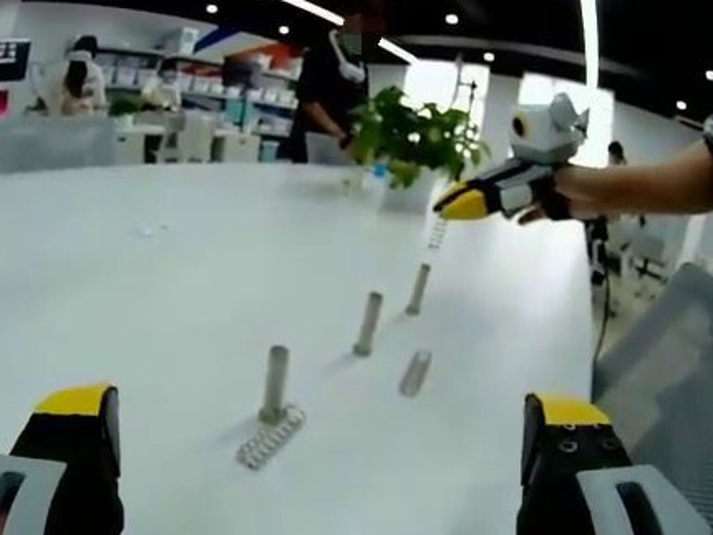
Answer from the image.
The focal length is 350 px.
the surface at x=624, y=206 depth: 31.9 cm
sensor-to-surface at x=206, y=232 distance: 50.8 cm
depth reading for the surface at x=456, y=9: 347.0 cm
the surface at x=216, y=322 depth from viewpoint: 30.6 cm
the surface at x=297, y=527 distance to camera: 14.6 cm
